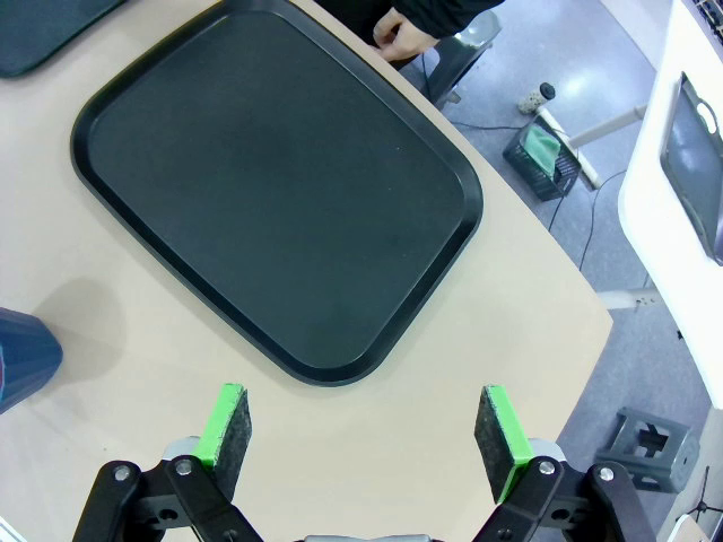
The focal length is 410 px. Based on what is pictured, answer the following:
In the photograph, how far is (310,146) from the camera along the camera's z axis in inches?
13.85

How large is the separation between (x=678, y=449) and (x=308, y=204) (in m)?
1.84

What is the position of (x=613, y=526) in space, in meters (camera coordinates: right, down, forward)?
(0.056, 0.055, 0.067)

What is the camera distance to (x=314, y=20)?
14.00 inches

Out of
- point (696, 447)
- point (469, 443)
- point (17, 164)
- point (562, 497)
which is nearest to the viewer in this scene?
point (562, 497)

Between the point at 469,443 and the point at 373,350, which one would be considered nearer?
the point at 373,350

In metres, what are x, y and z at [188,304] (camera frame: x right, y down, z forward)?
(-0.140, 0.020, 0.308)

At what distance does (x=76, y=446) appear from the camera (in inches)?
10.29

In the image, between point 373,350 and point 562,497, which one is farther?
point 373,350

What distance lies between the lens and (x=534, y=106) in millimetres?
1554

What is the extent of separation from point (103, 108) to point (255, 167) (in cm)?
15.6

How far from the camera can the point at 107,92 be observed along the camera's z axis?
0.939ft

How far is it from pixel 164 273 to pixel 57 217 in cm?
11.3

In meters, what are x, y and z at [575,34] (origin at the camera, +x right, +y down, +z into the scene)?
(1.269, -1.464, 1.891)

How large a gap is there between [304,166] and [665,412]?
252.3 cm

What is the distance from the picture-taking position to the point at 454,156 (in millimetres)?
393

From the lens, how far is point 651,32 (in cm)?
230.0

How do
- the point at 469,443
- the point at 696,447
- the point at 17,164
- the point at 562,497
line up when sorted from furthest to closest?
the point at 696,447 → the point at 469,443 → the point at 17,164 → the point at 562,497

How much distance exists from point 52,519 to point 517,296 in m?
0.52

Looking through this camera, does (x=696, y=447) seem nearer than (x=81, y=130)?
No

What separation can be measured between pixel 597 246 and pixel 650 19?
2566mm

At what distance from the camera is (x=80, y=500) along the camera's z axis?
255 mm

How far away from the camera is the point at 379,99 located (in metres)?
0.38
